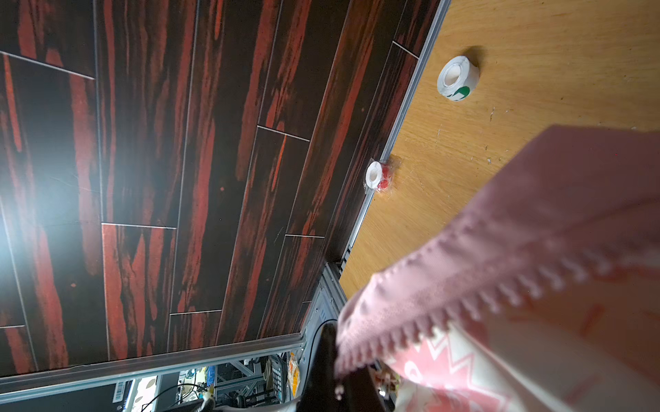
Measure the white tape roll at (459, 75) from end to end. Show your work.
True size ≈ 5.9 cm
Edge pixels: (444, 66), (471, 92)
Size in pixels = √((471 - 444)² + (92 - 66)²) = 37 px
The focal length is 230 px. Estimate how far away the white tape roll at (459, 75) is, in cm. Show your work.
Depth = focal length × true size / size in pixels = 230 × 5.9 / 37 = 36.7 cm
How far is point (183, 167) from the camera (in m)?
0.424
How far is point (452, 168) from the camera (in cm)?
36.6
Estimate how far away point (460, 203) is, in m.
0.347
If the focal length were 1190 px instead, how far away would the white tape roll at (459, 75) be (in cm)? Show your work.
Depth = focal length × true size / size in pixels = 1190 × 5.9 / 37 = 189.8 cm
